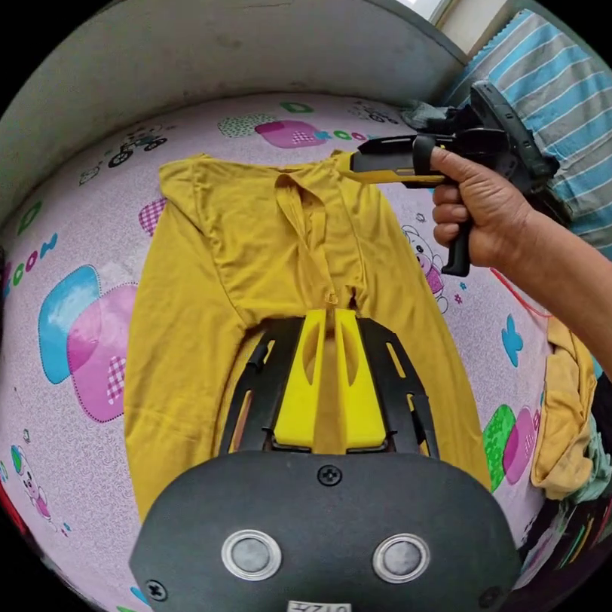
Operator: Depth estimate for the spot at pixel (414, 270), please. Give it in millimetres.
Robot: I'd say 275 mm.
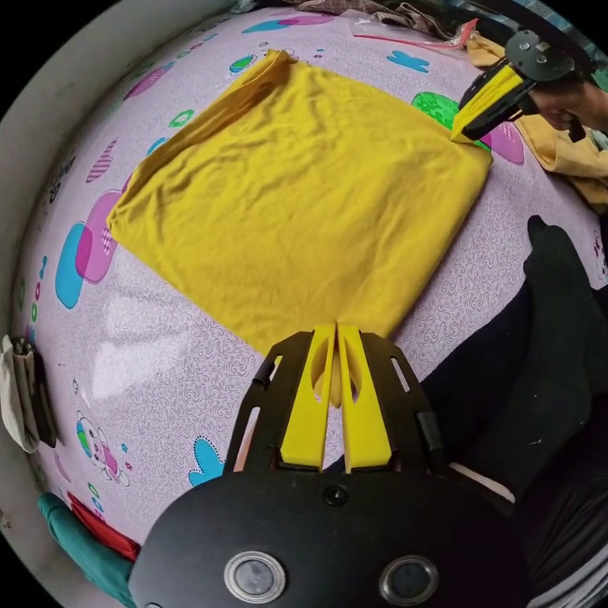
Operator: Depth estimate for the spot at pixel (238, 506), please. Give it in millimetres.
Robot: I'd say 39 mm.
